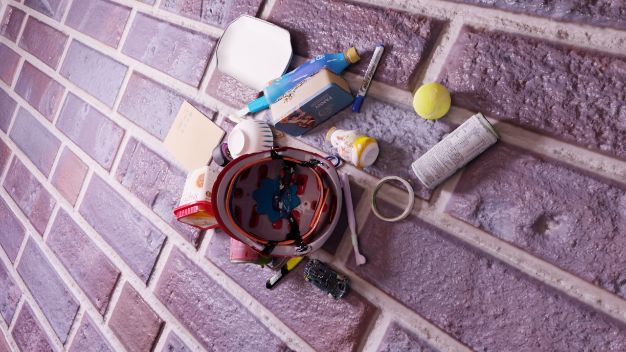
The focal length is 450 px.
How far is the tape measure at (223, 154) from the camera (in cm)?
110.1
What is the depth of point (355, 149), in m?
0.859
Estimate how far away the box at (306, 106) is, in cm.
94.9
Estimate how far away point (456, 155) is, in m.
0.740
